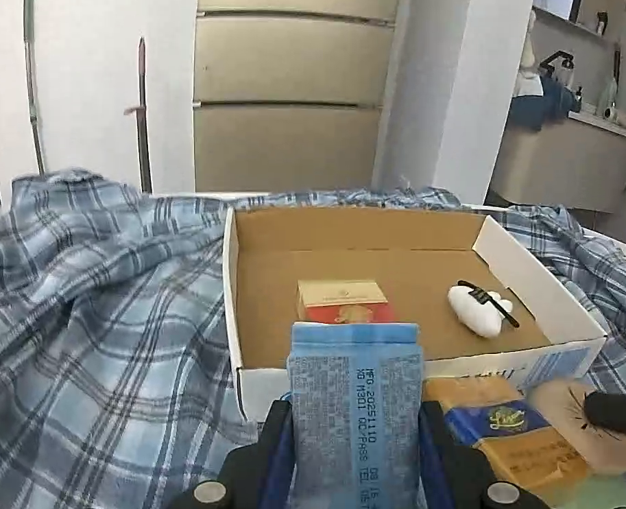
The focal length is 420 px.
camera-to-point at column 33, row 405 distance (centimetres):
19.3
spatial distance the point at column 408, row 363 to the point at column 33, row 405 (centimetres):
21.3
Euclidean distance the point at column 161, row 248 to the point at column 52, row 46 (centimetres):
147.8
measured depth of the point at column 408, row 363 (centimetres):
11.0
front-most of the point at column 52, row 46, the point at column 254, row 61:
point at column 254, row 61
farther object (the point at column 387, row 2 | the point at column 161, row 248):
point at column 387, row 2
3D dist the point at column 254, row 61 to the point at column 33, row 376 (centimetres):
98.3
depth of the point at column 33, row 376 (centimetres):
20.7
